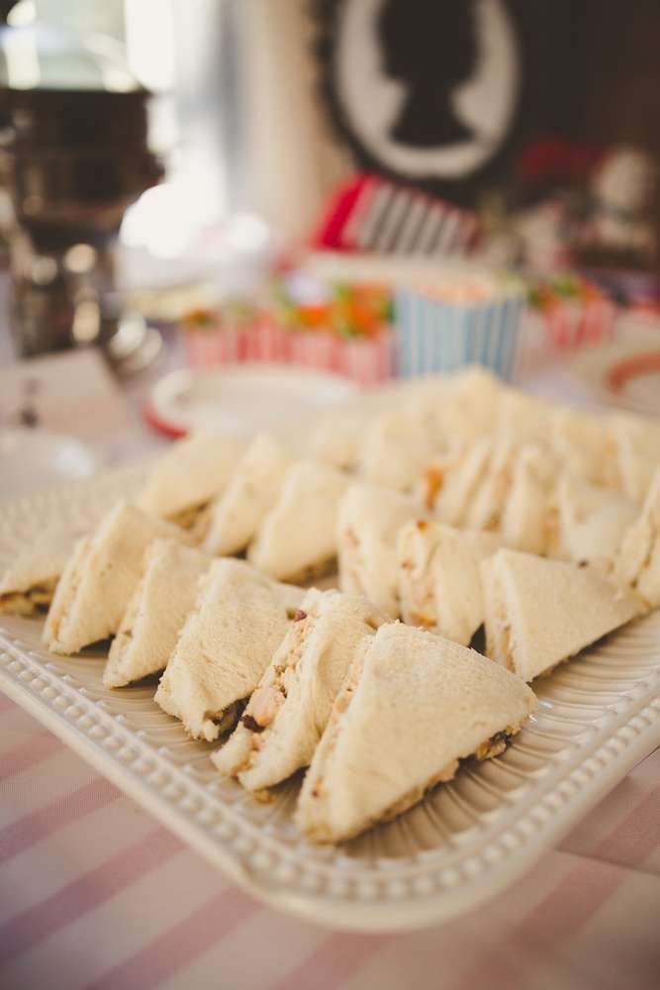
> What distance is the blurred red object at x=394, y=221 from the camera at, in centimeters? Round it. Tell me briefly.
Close to 101 cm.
